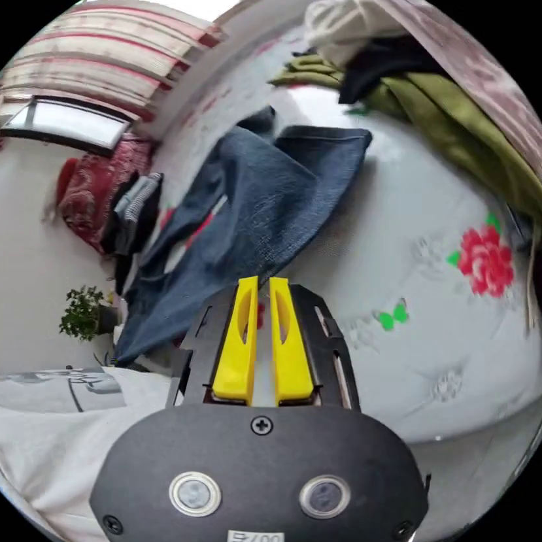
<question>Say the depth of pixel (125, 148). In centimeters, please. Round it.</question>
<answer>109 cm</answer>
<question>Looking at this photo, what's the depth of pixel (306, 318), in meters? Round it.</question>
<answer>0.09 m</answer>
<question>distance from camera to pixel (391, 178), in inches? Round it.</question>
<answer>7 in</answer>
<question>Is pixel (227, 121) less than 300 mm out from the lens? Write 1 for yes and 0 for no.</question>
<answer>0</answer>
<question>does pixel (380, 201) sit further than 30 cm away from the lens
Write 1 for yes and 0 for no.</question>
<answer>0</answer>
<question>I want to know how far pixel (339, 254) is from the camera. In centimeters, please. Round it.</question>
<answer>21 cm</answer>
